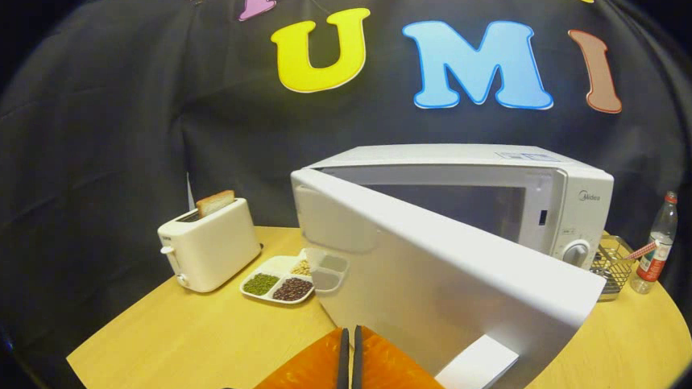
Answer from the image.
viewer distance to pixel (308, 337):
12.5 inches
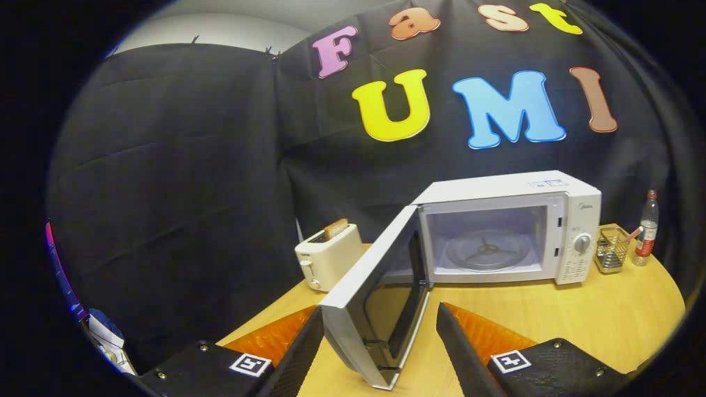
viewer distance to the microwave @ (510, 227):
21.9 inches
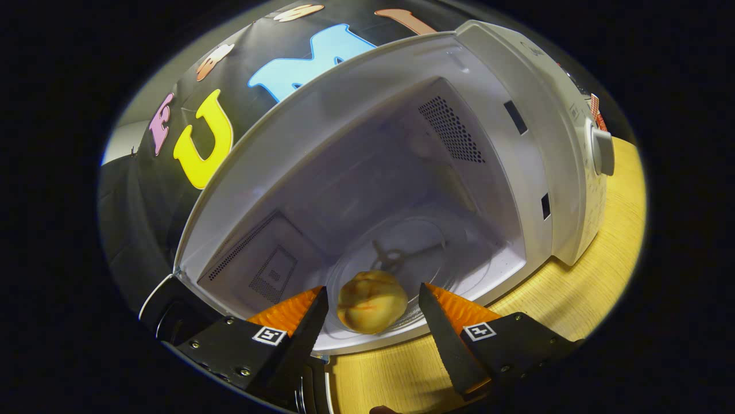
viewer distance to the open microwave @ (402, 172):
11.4 inches
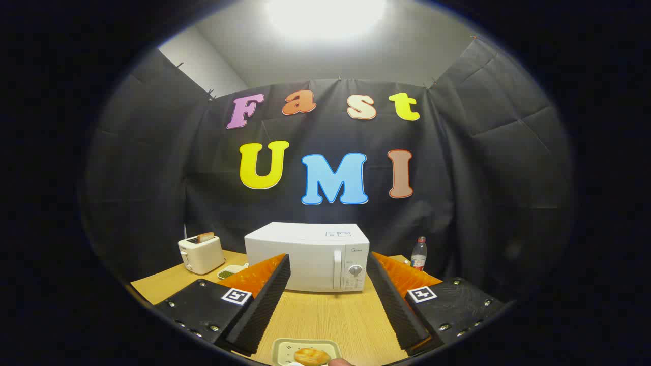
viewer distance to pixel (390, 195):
33.4 inches
